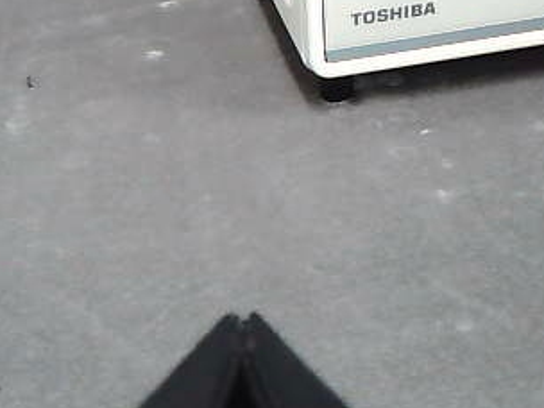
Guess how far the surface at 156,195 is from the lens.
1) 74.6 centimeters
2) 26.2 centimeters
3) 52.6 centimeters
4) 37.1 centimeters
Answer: 4)
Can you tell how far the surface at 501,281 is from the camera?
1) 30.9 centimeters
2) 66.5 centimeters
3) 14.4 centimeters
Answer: 1)
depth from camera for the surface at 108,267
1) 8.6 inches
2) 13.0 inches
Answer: 2)
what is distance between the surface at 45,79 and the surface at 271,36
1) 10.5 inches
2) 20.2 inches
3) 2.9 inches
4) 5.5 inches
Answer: 4)
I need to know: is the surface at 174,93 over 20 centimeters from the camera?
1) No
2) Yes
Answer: 2)
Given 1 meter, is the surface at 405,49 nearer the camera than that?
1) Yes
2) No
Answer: 1)
